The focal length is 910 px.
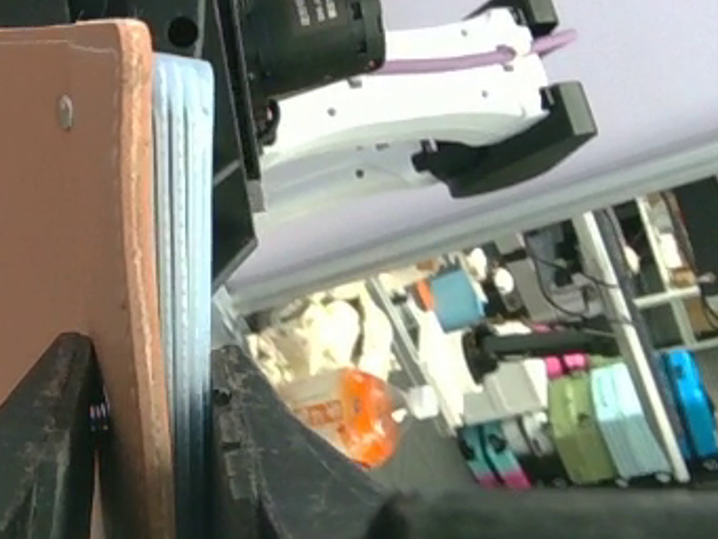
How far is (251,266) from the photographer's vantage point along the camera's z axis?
41.77 inches

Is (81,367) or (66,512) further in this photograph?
(81,367)

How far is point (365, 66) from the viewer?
1.118 ft

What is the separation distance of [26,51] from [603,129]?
0.866m

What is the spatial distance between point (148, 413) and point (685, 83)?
880 millimetres

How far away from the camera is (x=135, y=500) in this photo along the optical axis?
0.116 meters

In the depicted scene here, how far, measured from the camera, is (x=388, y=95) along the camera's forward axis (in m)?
0.448

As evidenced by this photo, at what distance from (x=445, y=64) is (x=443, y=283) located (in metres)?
1.263

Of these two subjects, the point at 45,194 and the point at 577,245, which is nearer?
the point at 45,194

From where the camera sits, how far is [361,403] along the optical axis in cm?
95.0

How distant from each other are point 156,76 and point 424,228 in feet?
3.006

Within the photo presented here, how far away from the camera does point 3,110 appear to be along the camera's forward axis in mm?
133

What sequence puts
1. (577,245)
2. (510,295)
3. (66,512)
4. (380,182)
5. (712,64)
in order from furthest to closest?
(510,295) → (577,245) → (712,64) → (380,182) → (66,512)

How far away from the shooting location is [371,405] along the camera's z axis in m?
0.950

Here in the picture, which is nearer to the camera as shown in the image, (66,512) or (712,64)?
(66,512)

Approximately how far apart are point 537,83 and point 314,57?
20.4cm

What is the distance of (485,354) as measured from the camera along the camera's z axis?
1712 millimetres

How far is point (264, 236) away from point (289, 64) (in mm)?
716

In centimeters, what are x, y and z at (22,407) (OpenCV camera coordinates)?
(-3.9, 1.6, 10.0)

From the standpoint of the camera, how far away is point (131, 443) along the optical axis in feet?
0.382

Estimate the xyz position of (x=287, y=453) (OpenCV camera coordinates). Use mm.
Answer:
(-7, 18, 92)

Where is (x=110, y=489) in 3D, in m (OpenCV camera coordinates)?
(-0.034, 0.030, 0.121)

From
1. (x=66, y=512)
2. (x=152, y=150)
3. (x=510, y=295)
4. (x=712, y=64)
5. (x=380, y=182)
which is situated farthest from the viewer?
(x=510, y=295)
